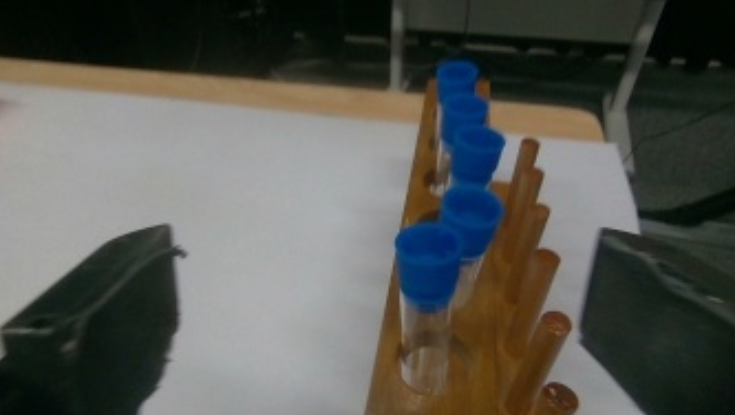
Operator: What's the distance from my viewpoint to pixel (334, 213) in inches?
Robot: Approximately 12.9 inches.
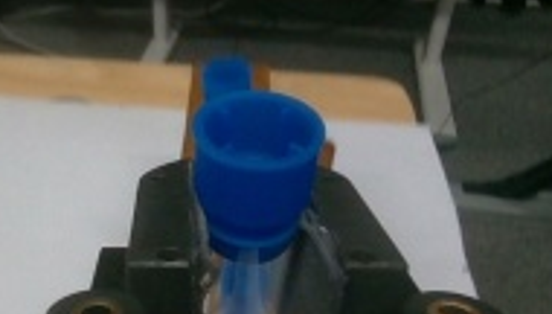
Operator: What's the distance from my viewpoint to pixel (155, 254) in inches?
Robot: Approximately 3.0 inches.
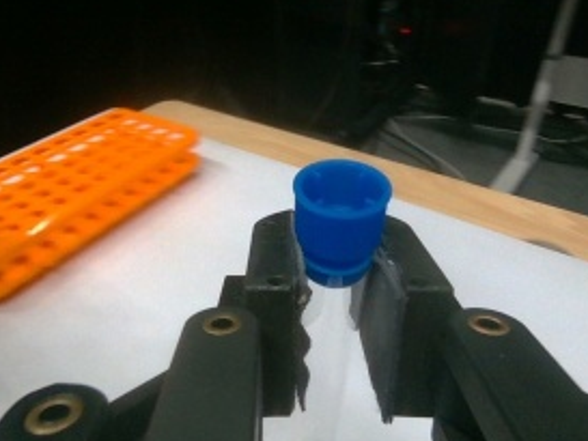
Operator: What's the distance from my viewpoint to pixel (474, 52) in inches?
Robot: Approximately 63.6 inches.
